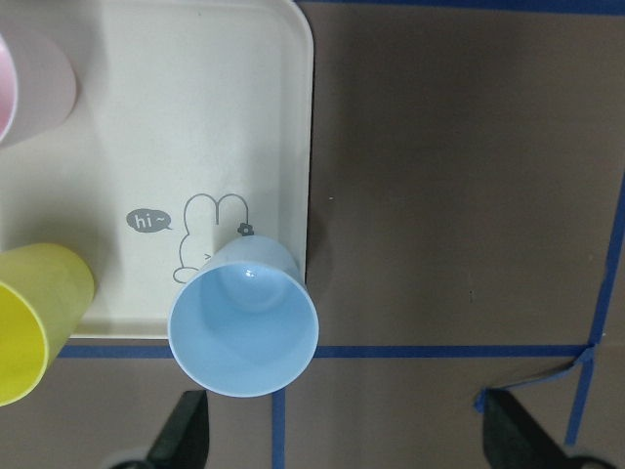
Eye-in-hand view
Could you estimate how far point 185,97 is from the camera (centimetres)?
approx. 27.6 centimetres
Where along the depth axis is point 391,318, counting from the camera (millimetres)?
approx. 329 millimetres
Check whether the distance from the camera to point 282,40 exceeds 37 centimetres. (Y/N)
N
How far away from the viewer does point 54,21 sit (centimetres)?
approx. 26.0 centimetres
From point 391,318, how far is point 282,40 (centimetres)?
approx. 20.0 centimetres
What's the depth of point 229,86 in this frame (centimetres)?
approx. 27.6 centimetres
